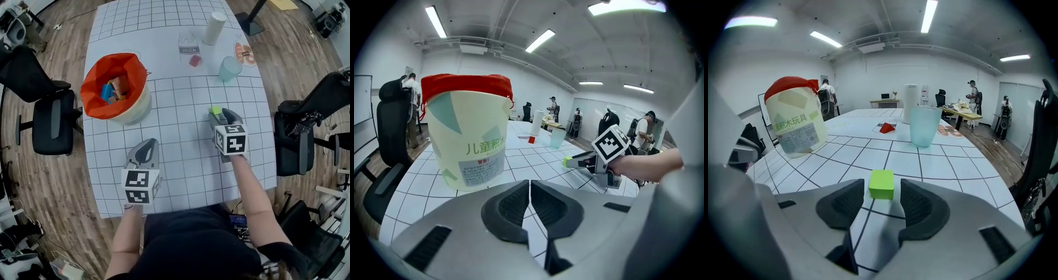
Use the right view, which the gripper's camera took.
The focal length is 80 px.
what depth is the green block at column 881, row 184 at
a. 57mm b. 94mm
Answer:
b. 94mm
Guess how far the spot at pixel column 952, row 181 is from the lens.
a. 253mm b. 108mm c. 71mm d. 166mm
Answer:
b. 108mm
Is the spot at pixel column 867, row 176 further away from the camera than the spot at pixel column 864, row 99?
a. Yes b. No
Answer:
b. No
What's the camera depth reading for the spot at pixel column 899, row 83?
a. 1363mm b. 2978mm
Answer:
b. 2978mm
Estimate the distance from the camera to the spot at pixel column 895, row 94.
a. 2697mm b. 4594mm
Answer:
a. 2697mm
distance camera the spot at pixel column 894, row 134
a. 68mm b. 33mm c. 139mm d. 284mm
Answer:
d. 284mm
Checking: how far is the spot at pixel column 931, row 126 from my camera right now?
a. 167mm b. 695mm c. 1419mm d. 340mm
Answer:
a. 167mm
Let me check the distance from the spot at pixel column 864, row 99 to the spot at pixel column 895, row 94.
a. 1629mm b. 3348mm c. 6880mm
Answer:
a. 1629mm
